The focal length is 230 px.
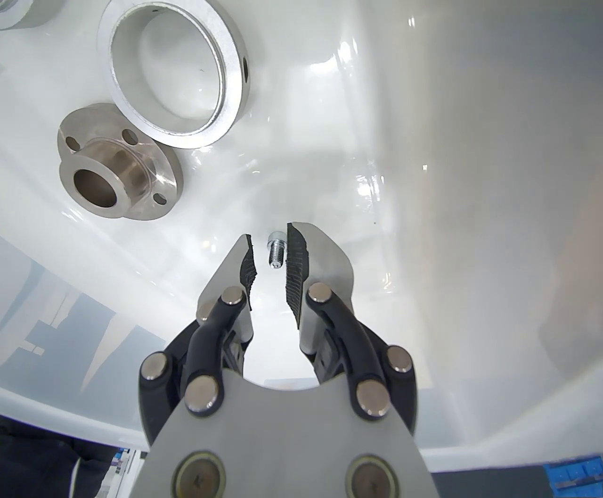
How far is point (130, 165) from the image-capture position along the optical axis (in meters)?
0.095

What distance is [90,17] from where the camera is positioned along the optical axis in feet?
0.238

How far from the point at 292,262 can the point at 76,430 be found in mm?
143

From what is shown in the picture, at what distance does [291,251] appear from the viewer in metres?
0.114

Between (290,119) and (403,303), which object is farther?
(403,303)

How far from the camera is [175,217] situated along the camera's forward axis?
13.7 cm

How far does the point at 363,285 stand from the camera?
168mm

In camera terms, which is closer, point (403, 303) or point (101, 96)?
point (101, 96)

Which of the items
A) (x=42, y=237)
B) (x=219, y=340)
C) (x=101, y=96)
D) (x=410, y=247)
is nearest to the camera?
(x=219, y=340)

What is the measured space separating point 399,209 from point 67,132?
15.4 cm

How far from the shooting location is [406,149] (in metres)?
0.091

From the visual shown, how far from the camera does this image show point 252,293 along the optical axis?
186mm

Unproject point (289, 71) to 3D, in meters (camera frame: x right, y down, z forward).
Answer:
(-0.001, -0.062, 0.082)

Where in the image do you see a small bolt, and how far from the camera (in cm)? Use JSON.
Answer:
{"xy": [275, 252], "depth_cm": 13.2}

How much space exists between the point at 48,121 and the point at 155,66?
6.6 centimetres

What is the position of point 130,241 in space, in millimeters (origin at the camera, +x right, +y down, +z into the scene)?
(-109, 1, 153)

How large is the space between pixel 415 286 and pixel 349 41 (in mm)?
142

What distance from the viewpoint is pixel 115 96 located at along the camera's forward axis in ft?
0.274
